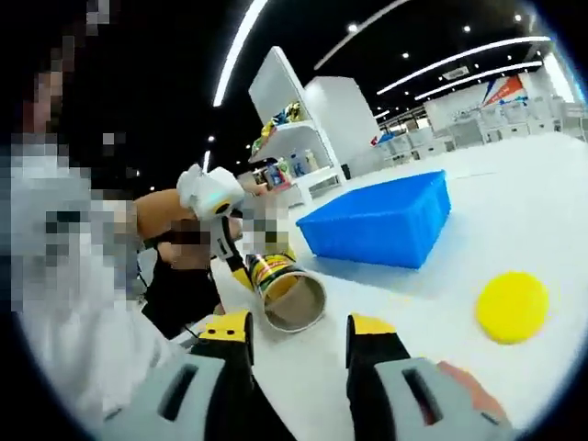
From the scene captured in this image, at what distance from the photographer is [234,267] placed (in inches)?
10.88

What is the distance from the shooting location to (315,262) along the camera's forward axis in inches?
13.20

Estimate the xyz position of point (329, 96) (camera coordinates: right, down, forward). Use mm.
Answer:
(397, -1981, 2576)

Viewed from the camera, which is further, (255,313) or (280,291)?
(255,313)

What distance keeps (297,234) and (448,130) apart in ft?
7.336

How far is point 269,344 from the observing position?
0.177 m

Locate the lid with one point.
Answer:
(511, 306)

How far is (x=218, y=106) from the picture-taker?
7.485 feet

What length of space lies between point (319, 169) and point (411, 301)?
118.4 centimetres

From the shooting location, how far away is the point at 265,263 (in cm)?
21.9

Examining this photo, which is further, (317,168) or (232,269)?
(317,168)

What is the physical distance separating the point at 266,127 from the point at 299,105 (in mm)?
297

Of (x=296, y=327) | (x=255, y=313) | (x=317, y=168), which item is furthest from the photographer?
(x=317, y=168)

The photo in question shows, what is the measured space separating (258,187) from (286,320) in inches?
8.52

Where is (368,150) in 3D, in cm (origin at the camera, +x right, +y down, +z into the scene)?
(100.4, -110.8, 274.9)

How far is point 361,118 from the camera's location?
2863mm

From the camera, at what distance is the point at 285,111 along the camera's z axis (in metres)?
1.205

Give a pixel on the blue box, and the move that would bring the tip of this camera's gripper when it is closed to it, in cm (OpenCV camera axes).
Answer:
(378, 224), offset (6.9, -5.2, 7.2)

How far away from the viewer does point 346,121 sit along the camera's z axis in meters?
2.682
